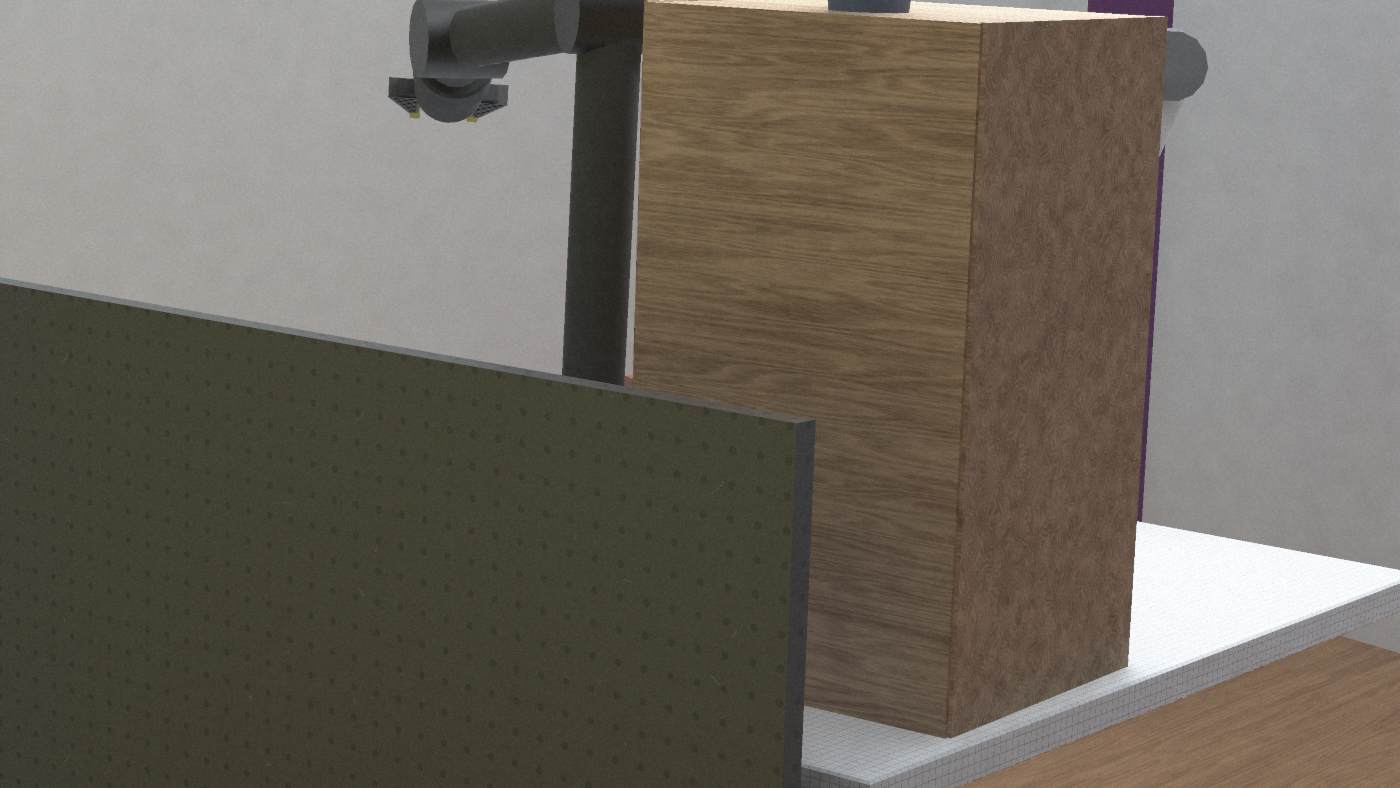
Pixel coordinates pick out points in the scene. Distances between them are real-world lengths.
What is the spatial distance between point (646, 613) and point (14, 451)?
64.8cm

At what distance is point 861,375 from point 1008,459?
0.396ft

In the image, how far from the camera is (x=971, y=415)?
1.997m

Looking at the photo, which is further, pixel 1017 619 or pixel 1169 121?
pixel 1169 121

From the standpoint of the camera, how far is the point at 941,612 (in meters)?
2.021

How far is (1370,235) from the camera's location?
5.552m

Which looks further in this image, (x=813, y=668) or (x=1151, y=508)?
(x=1151, y=508)

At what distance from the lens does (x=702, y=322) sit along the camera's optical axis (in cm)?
211.6

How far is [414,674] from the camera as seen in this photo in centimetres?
202.7

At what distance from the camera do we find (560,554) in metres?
1.927

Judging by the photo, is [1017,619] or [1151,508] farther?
[1151,508]

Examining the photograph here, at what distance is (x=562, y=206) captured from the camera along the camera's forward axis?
5578 mm

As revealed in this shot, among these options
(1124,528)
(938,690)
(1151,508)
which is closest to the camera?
(938,690)

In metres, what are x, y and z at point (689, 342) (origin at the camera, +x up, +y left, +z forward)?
(0.038, 0.008, 2.125)

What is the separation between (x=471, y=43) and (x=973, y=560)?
66.8 cm

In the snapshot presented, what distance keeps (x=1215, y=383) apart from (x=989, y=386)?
399.0cm

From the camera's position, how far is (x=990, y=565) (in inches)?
80.56

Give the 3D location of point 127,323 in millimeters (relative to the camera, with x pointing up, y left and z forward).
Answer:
(53, 431, 2176)

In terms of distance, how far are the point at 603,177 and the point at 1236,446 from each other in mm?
3809

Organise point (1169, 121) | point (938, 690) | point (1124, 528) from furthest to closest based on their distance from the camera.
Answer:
point (1169, 121), point (1124, 528), point (938, 690)

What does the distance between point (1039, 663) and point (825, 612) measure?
0.170 metres

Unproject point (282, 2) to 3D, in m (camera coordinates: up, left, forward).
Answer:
(0.698, 0.744, 5.151)

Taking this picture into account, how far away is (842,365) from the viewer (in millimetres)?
2046
